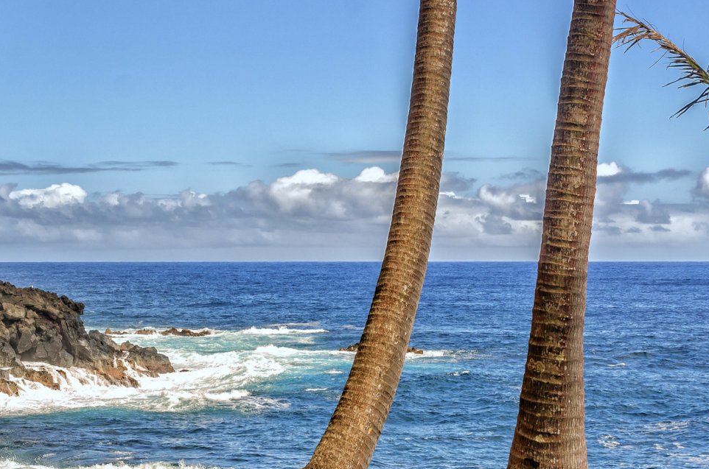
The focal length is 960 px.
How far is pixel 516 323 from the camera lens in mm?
69658

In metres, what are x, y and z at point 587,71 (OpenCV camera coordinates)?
(1.57, -1.11, 6.74)

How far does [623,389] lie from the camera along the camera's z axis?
3738 centimetres

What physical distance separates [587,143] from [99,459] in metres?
16.8

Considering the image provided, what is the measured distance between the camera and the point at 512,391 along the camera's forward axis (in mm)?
35879

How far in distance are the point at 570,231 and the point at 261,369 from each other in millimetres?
33560

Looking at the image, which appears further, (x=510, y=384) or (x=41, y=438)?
(x=510, y=384)

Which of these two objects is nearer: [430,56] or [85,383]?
[430,56]

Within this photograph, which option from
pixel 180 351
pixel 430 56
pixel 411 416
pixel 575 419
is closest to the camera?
pixel 575 419

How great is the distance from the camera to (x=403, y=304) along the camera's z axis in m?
7.77

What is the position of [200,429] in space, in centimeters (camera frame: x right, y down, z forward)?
(-420, 530, 2582)

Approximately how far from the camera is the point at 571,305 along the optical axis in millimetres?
6500

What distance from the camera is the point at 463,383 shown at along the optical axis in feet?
123

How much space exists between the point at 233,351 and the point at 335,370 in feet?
26.8

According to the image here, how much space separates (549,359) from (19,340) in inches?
1149

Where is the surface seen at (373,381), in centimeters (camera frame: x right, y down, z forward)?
(14, 118, 778)

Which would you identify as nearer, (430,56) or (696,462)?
(430,56)

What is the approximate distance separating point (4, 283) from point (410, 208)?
130 ft

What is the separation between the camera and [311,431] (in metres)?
26.6

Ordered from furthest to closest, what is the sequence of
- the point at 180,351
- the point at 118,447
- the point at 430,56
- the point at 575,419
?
the point at 180,351 → the point at 118,447 → the point at 430,56 → the point at 575,419

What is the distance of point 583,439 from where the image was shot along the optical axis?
21.5ft

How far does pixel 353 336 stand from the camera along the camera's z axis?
5913cm

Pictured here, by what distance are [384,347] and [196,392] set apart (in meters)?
25.6
